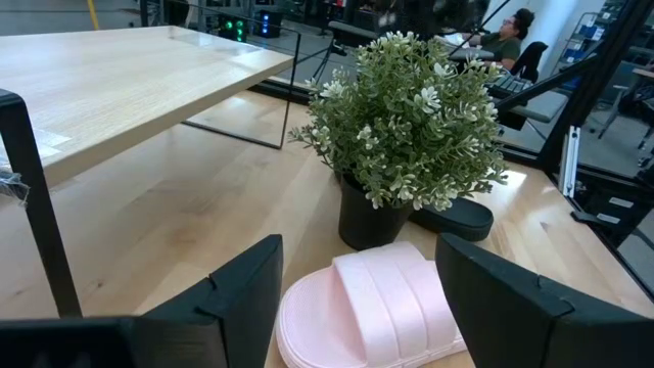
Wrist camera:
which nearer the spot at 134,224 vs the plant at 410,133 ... The plant at 410,133.
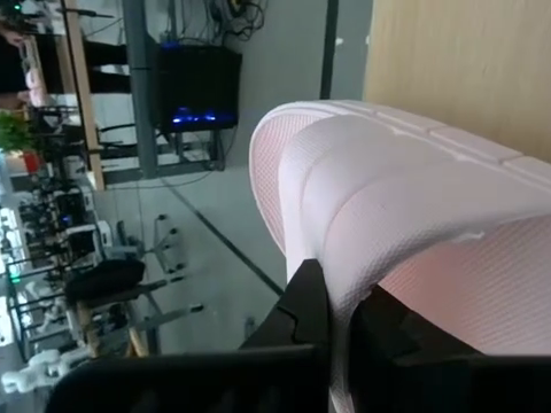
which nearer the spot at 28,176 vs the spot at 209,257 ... The spot at 209,257.
